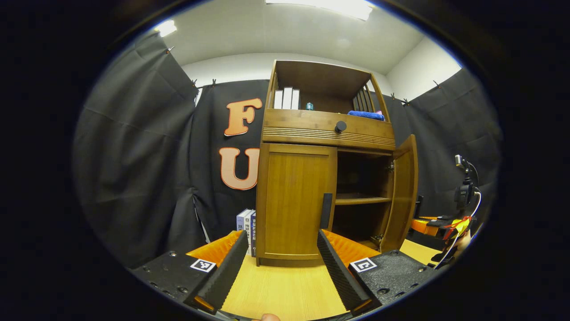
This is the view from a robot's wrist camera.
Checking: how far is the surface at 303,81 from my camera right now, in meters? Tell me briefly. The surface at 303,81 sits 0.827 m from the camera.
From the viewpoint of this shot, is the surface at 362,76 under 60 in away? yes
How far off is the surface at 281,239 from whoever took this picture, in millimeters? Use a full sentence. From the viewpoint of this photo, the surface at 281,239 is 470 mm away.
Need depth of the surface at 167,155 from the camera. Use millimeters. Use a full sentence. Along the camera's viewing axis, the surface at 167,155 is 649 mm out.
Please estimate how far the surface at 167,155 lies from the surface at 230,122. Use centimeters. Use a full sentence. In the real scene, the surface at 167,155 and the surface at 230,122 are separated by 53.0 cm, point to point.
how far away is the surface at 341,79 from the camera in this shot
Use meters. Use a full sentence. The surface at 341,79 appears at a camera distance of 0.738 m.
